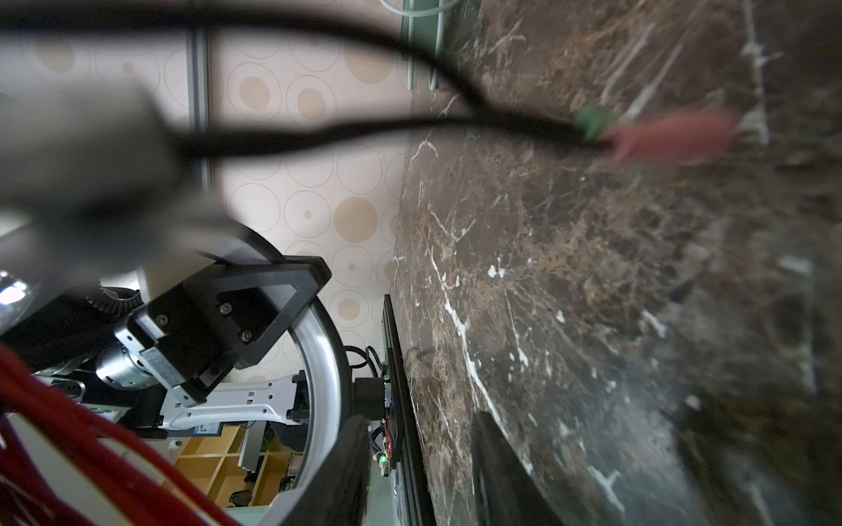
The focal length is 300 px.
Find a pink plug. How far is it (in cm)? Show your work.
Position in the image: (669, 137)
Opposite edges: (611, 140), (736, 133)
Size in pixels = sqrt((736 - 611)^2 + (140 - 133)^2) = 125 px
True size: about 3.5 cm
Distance from the camera = focal length * true size / size in pixels = 300 * 3.5 / 125 = 8.4 cm
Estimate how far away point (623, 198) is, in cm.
9.8
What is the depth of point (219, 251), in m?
0.180
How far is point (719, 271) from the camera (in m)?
0.071
